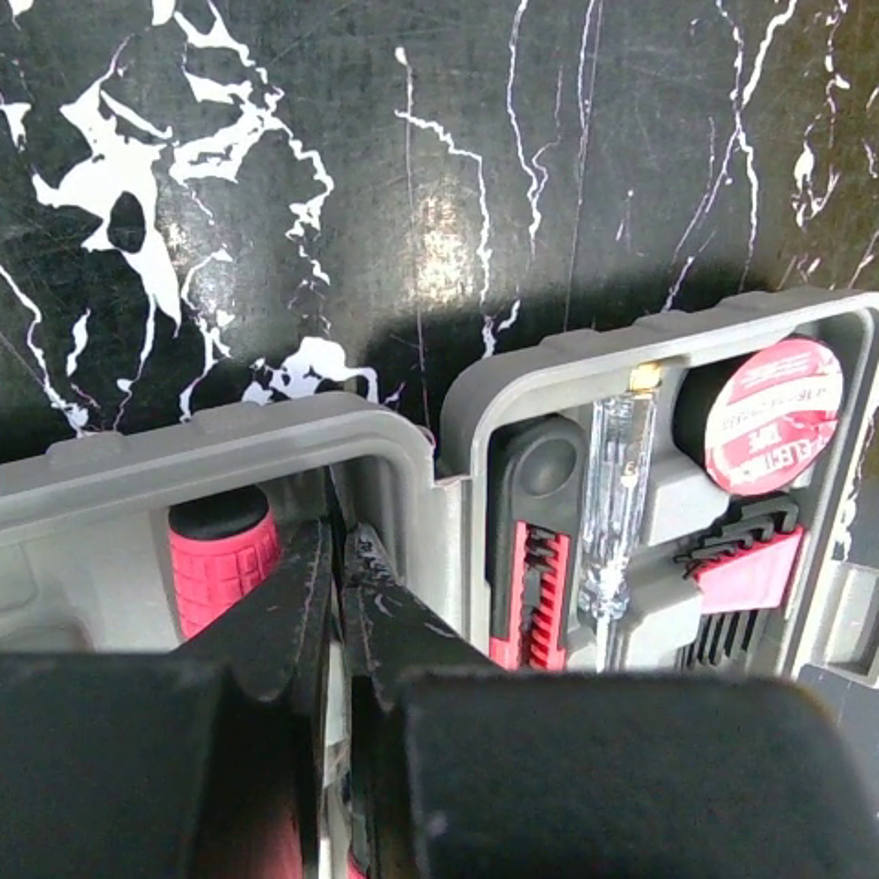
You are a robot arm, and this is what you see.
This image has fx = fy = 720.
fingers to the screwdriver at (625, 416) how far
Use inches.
roughly 2.7 inches
